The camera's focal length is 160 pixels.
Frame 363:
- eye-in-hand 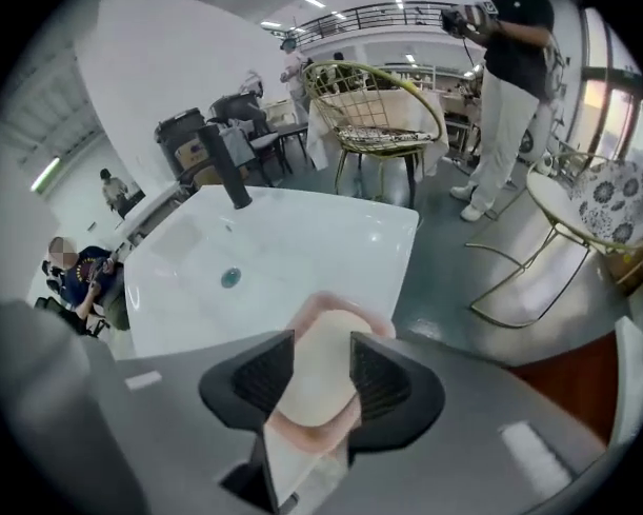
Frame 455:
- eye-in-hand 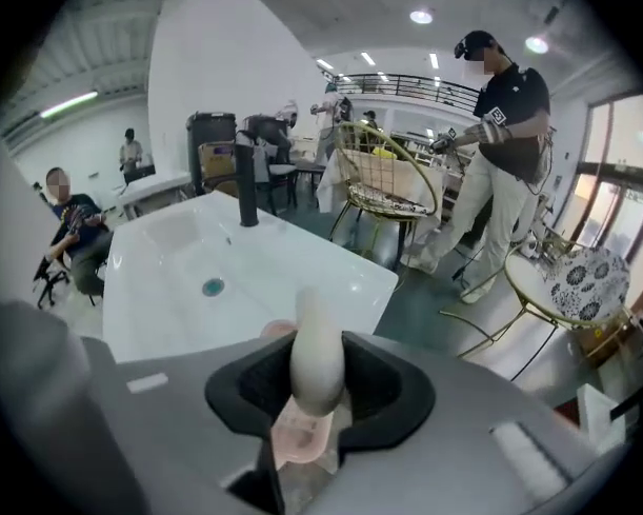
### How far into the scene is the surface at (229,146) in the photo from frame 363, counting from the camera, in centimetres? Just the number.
93.8

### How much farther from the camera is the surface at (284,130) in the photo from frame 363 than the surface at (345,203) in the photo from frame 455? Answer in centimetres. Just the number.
25.0

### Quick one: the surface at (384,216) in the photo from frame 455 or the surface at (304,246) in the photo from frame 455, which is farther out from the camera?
surface at (384,216) in the photo from frame 455

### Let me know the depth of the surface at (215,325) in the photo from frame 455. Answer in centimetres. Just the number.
28.2

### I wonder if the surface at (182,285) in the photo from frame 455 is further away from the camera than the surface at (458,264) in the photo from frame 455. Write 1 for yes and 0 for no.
0

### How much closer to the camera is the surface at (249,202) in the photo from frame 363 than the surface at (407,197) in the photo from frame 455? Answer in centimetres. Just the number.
36.1

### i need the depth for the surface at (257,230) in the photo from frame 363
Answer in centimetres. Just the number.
27.1

